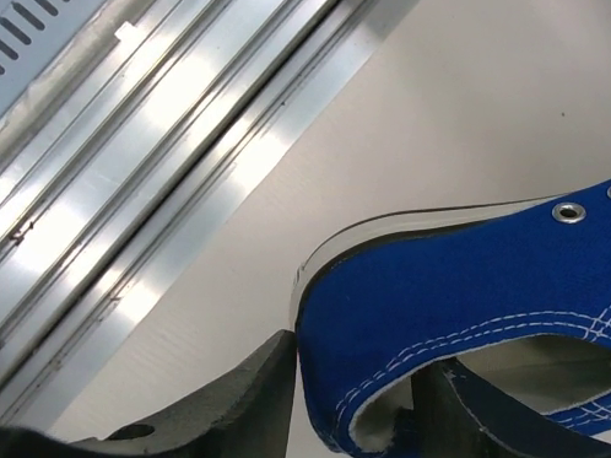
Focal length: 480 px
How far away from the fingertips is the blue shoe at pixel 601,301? The fingertips are 7.2 cm from the blue shoe at pixel 601,301.
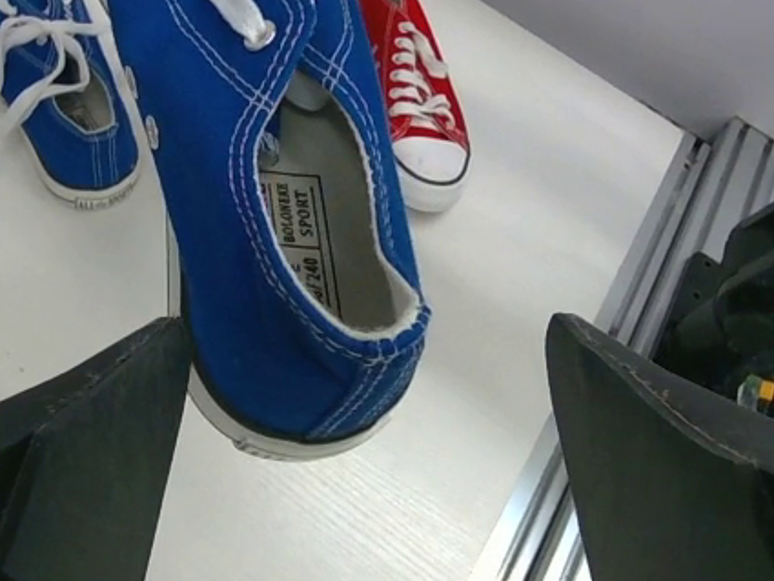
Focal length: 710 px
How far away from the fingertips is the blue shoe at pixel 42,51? The fingertips are 42.4 cm from the blue shoe at pixel 42,51.
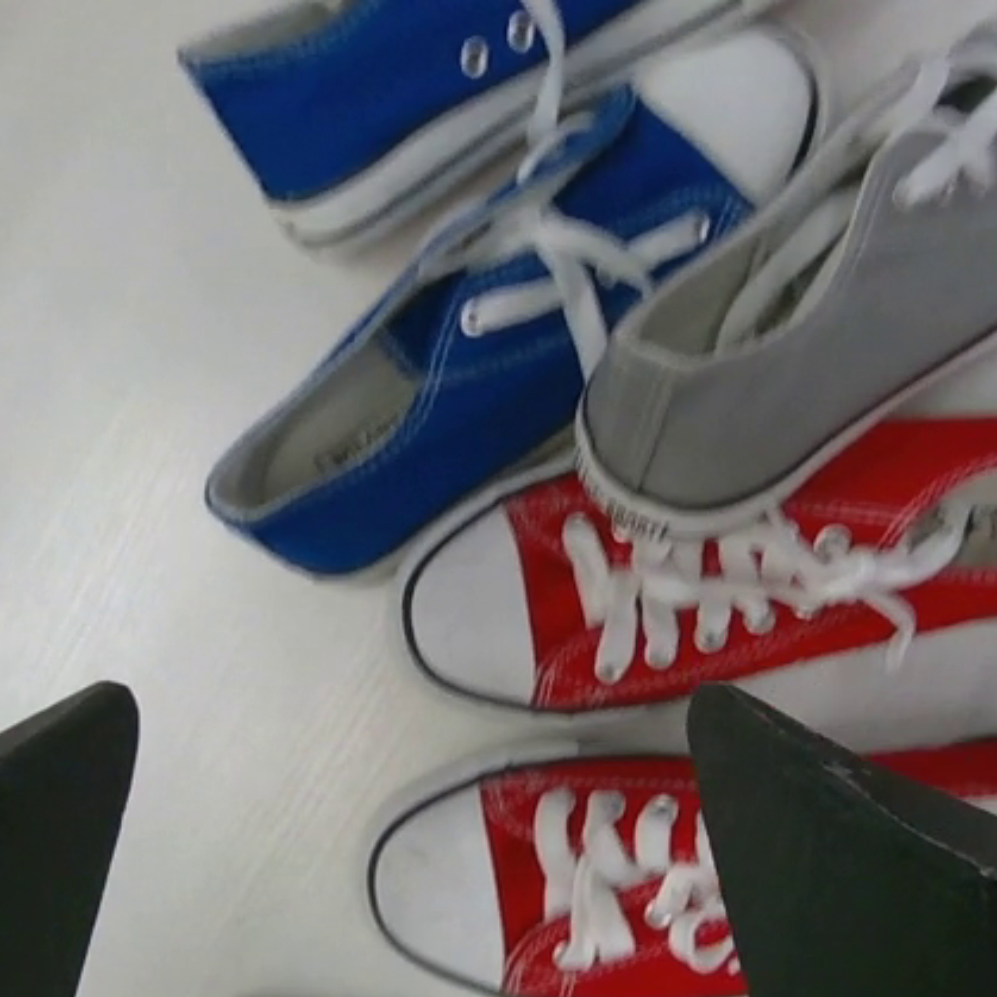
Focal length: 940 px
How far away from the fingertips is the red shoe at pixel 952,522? The fingertips are 19.9 cm from the red shoe at pixel 952,522.
